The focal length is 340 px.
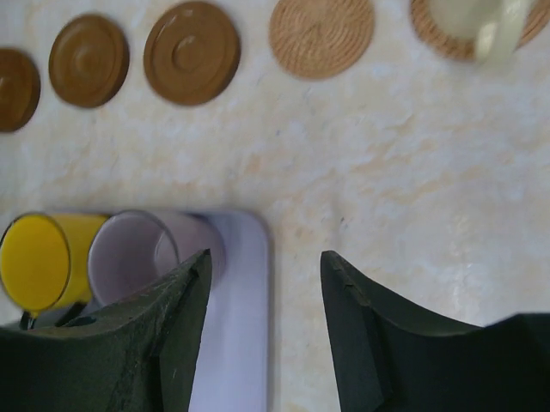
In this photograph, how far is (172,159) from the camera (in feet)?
1.17

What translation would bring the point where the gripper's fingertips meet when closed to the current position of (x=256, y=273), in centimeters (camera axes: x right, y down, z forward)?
(-1.4, 4.1, 17.1)

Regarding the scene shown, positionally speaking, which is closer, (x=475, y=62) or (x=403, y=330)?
(x=403, y=330)

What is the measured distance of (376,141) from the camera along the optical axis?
294 mm

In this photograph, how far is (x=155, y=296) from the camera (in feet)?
0.30

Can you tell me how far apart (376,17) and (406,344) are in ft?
1.04

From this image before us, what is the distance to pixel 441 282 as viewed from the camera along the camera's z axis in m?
0.28

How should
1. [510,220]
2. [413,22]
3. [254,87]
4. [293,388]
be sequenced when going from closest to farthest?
[510,220] → [413,22] → [293,388] → [254,87]

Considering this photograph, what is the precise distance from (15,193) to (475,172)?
514mm

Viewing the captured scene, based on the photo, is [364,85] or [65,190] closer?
[364,85]

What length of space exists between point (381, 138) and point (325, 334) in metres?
0.18

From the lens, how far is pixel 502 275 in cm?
26.2

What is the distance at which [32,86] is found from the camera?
0.41 m

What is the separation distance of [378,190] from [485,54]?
126 millimetres

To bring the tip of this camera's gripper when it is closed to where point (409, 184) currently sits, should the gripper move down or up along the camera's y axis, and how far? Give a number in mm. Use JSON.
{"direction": "up", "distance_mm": 41}

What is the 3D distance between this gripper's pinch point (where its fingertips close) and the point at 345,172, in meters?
0.17

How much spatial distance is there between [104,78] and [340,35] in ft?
0.86

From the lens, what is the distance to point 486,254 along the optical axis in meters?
0.27

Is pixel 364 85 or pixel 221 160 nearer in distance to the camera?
pixel 364 85

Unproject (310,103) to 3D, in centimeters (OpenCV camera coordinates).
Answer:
(3.3, -9.8, 31.3)

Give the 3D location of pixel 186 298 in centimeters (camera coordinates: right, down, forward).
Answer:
(-2.7, 2.7, 10.2)

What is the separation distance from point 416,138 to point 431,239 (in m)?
0.09

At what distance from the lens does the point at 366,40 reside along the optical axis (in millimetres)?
296

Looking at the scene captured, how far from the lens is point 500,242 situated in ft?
0.86

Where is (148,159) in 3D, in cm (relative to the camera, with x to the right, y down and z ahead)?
(-13.7, -5.4, 36.4)

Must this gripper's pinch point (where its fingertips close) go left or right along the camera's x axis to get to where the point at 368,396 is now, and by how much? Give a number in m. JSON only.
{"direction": "right", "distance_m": 0.026}

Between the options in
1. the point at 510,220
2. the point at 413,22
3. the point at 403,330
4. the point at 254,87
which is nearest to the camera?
the point at 403,330
